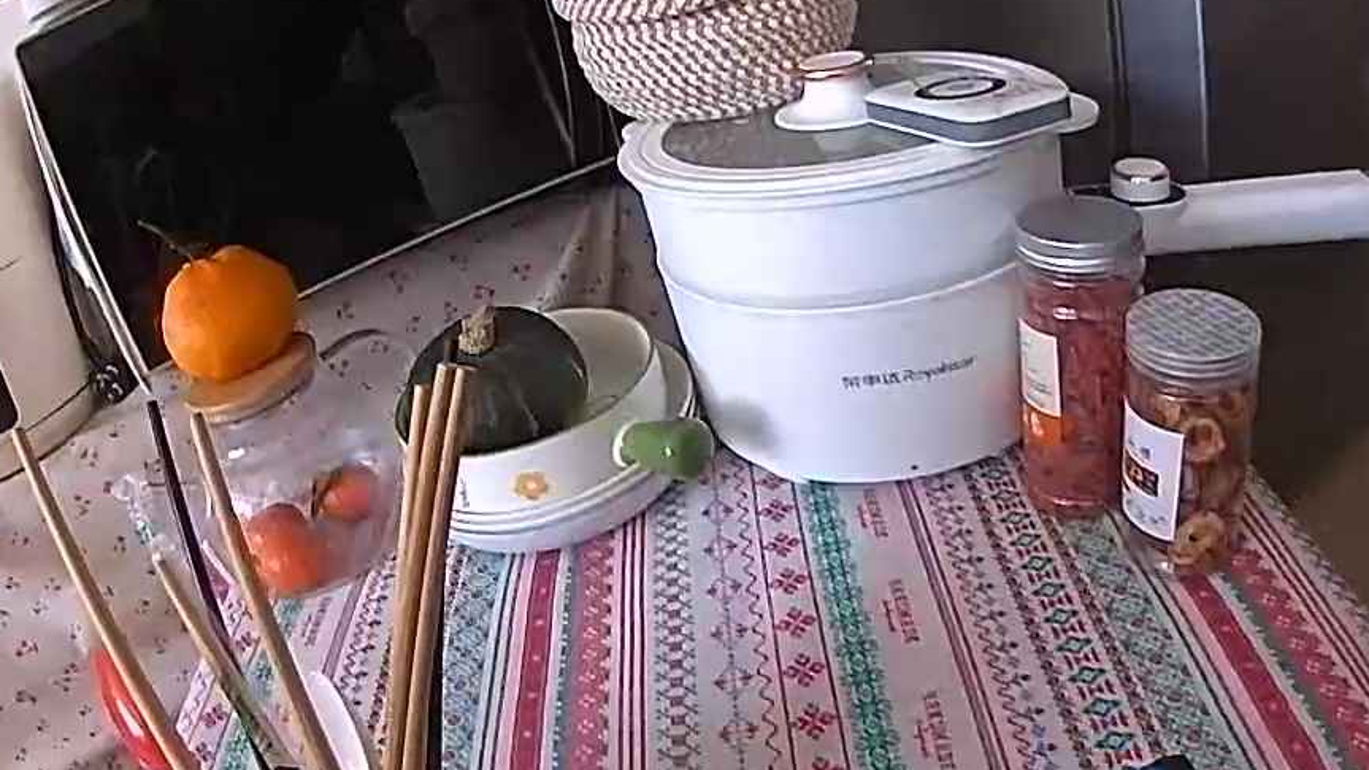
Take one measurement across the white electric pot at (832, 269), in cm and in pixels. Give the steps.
True span: about 17.5 cm
Edge pixels: (855, 124), (875, 479)
Apparent span = sqrt((875 - 855)^2 + (479 - 124)^2) = 356 px
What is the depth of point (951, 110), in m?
0.382
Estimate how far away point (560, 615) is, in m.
0.482
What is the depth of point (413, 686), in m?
0.260
